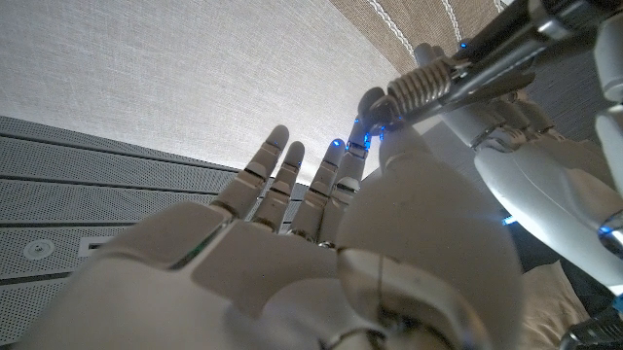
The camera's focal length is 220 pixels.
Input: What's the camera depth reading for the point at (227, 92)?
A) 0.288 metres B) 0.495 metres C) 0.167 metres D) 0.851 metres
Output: B
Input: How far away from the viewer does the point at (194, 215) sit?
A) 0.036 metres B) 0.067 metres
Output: B
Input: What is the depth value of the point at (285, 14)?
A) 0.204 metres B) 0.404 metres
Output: B
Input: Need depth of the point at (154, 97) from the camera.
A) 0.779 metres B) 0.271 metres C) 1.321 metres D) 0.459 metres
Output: D
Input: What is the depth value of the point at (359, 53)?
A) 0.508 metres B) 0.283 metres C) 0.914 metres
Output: A
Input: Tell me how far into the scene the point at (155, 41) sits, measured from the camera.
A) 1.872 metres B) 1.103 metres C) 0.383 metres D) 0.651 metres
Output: C
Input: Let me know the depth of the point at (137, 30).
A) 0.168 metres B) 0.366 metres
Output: B
